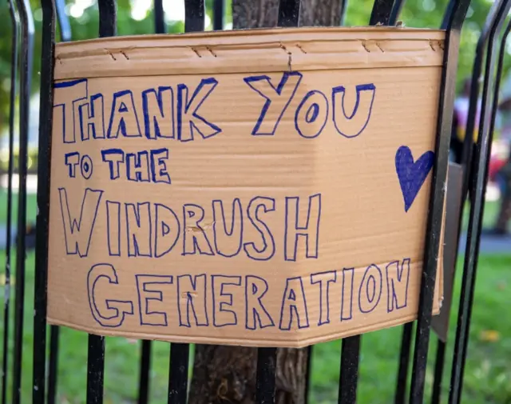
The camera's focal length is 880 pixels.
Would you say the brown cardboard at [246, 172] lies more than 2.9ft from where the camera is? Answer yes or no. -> Yes
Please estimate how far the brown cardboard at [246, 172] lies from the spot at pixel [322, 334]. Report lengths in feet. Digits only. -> 0.9
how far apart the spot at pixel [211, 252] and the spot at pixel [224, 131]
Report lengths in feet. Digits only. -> 0.6
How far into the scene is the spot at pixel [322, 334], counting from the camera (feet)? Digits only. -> 4.3
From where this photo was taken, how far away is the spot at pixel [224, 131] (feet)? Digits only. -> 4.2
